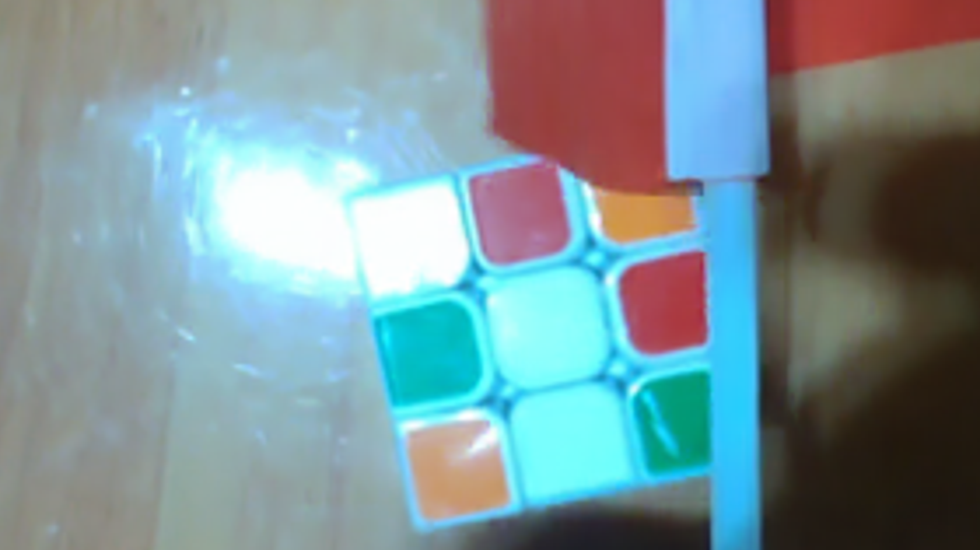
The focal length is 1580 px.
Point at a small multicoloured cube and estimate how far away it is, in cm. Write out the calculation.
Location: (530, 271)
Edge pixels: (511, 163), (580, 496)
Size in pixels = √((580 - 511)² + (496 - 163)²) = 340 px
Physical size ≈ 5.3 cm
Depth = focal length × physical size / size in pixels = 1580 × 5.3 / 340 = 24.6 cm
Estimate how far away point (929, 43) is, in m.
0.288
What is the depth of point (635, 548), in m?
0.302
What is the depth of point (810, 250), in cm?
29.8
